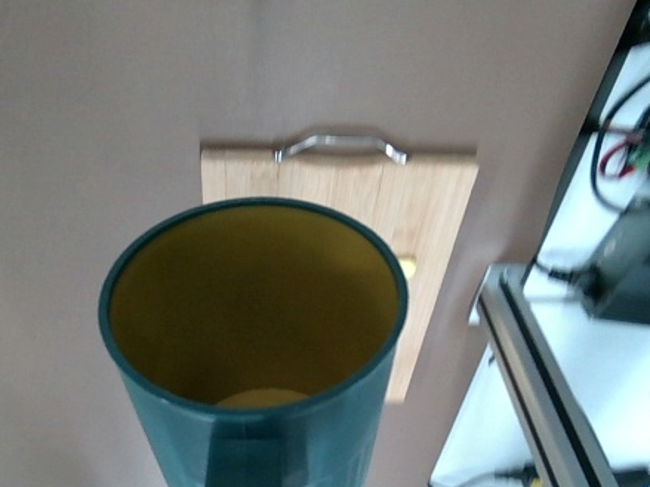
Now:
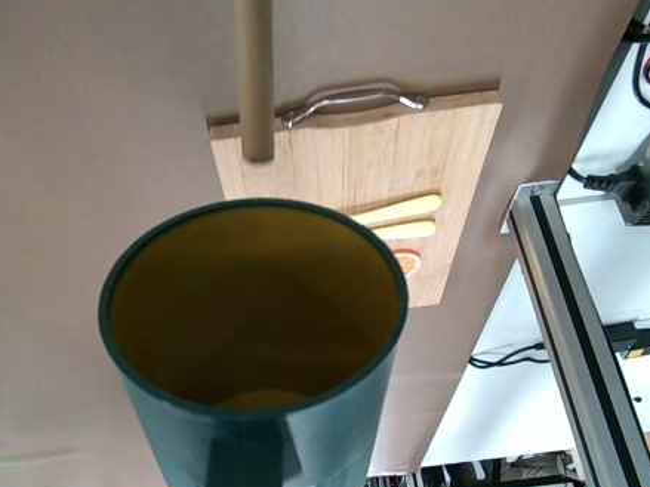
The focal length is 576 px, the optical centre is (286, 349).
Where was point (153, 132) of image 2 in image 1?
[145, 148]
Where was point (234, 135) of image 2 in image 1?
[225, 160]
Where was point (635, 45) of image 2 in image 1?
[594, 135]
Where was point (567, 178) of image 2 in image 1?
[533, 268]
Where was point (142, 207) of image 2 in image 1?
[118, 235]
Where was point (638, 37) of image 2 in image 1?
[596, 130]
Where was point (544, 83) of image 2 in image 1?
[515, 159]
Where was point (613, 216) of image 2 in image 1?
[574, 323]
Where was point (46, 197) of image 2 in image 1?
[21, 205]
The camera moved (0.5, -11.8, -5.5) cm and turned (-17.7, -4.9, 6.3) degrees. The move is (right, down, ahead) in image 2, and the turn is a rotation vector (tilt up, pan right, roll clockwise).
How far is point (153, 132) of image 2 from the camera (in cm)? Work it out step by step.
In image 1: (145, 148)
Lens distortion: small
Without the rotation = (145, 148) rotated by (17.7, 4.9, -6.3) degrees = (142, -58)
Shift in y = -58 - 132 = -190 px
Pixels from centre = -58 - 349 = -407 px
Depth = (focal length · move down - pixels from centre · move ahead) / shift = (576 · (-11.8) - (-407) · (-5.5)) / (-190) = (-6796.8 - 2238.5) / (-190) = -9035.3 / (-190) = 47.6 cm
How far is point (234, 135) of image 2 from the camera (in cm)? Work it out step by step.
In image 1: (225, 160)
Lens distortion: small
Without the rotation = (225, 160) rotated by (17.7, 4.9, -6.3) degrees = (234, -58)
Shift in y = -58 - 135 = -193 px
Pixels from centre = -58 - 349 = -407 px
Depth = (focal length · move down - pixels from centre · move ahead) / shift = (576 · (-11.8) - (-407) · (-5.5)) / (-193) = (-6796.8 - 2238.5) / (-193) = -9035.3 / (-193) = 46.8 cm
